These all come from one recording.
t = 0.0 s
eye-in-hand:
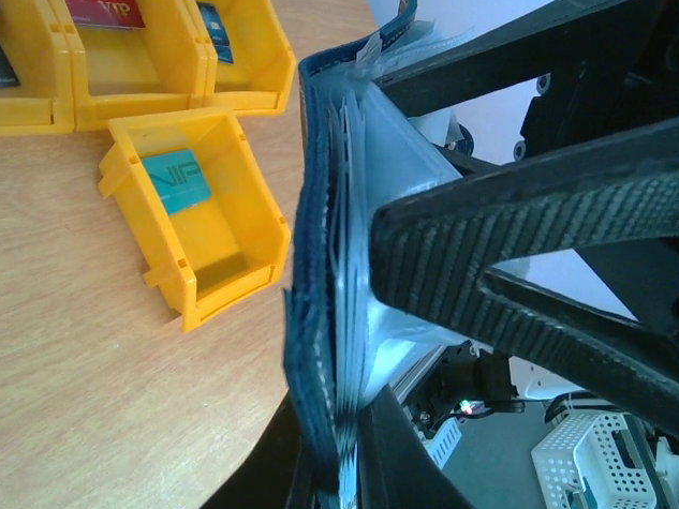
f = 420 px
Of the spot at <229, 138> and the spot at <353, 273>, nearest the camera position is the spot at <353, 273>.
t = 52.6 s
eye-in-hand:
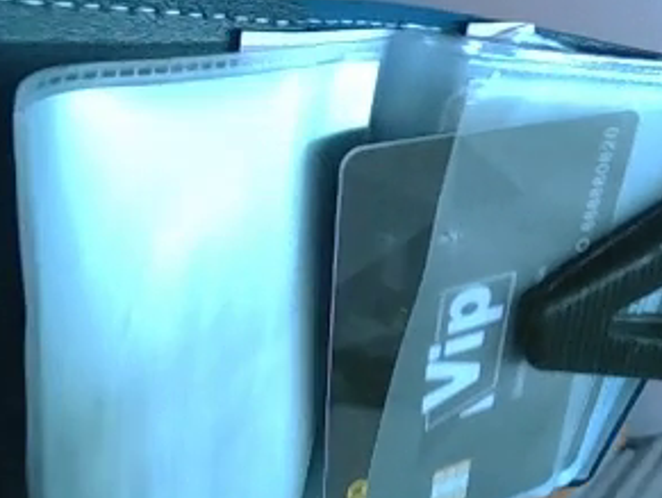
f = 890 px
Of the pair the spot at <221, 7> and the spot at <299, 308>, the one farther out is the spot at <299, 308>.
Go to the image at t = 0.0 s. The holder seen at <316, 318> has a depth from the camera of 6 centimetres.
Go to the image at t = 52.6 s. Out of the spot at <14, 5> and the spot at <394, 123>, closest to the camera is the spot at <14, 5>.
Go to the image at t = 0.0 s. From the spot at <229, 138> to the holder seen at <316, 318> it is 38 centimetres.
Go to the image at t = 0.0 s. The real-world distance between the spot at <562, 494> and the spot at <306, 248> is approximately 87 centimetres.
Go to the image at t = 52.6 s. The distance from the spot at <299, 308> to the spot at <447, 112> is 4 centimetres.
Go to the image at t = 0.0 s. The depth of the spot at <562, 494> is 73 centimetres.
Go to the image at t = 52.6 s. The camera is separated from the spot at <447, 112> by 13 centimetres.
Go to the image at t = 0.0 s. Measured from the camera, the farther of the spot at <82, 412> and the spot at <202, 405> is the spot at <202, 405>.
